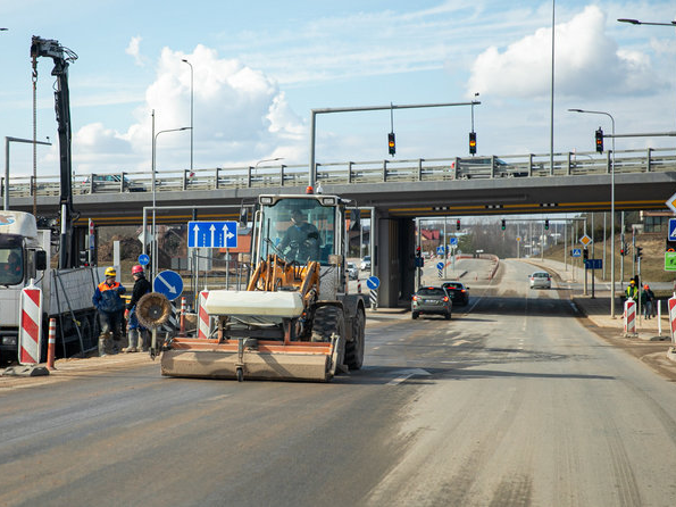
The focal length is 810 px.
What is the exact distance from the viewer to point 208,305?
41.0 feet

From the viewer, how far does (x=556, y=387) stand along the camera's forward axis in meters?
13.3

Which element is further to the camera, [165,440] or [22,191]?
[22,191]

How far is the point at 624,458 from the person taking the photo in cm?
756

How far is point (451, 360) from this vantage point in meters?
19.0

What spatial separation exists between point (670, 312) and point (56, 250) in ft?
60.8

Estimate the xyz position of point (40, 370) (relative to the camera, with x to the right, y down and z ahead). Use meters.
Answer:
(-4.85, 1.90, 13.26)

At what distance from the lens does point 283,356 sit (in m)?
12.2

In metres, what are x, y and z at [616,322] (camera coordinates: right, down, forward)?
(14.02, 3.46, 40.87)

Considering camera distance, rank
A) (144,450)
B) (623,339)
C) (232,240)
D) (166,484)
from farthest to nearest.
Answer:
(623,339) > (232,240) > (144,450) > (166,484)

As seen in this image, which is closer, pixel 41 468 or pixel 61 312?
pixel 41 468

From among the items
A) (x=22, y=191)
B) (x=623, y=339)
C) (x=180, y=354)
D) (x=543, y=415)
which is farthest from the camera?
(x=22, y=191)

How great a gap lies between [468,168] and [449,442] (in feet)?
117

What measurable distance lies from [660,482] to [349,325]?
8199 millimetres

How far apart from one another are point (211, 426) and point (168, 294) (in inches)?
474

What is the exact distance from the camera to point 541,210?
2094 inches

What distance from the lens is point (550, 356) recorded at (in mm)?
21426

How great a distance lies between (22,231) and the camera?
17.5 metres

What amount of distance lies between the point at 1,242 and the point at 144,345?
397cm

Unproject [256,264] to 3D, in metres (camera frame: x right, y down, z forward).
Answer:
(-1.40, 0.18, 13.88)

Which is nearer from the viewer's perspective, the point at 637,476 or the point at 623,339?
the point at 637,476

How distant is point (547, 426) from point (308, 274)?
5.14 meters

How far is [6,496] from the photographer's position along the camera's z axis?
231 inches
